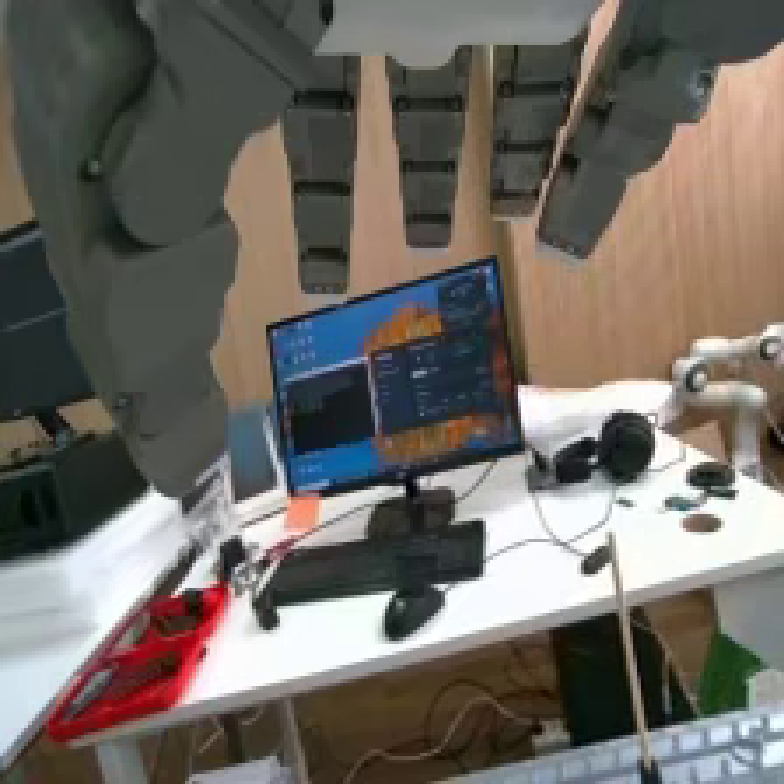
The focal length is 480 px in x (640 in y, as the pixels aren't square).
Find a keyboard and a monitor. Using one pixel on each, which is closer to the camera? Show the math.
Keyboard: pixel (453, 554), depth: about 87.7 cm
Monitor: pixel (400, 386), depth: about 106.4 cm
Comparison: 87.7 < 106.4
Closer: keyboard
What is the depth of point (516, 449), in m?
1.02
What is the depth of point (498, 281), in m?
1.02
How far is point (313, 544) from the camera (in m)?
1.11
